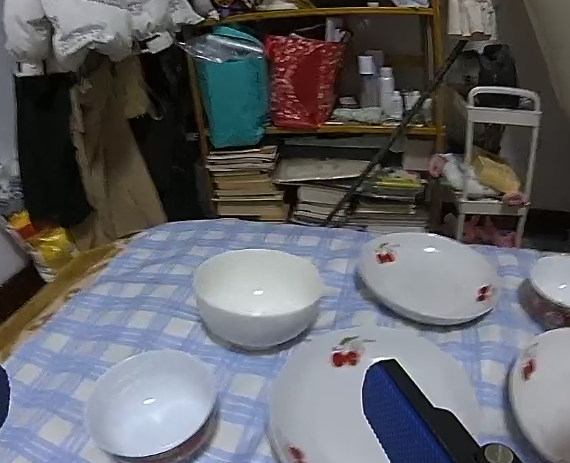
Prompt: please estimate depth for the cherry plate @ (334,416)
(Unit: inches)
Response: 14.3 in.

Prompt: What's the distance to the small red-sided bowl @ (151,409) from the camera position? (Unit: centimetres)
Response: 36.7 cm.

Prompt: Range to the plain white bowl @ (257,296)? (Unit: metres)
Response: 0.498 m.

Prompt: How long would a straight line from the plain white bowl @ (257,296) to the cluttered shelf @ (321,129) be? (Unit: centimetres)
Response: 77.2 cm.

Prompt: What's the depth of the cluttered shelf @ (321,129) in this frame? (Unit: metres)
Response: 1.172 m.

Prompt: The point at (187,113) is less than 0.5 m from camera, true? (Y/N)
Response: N.

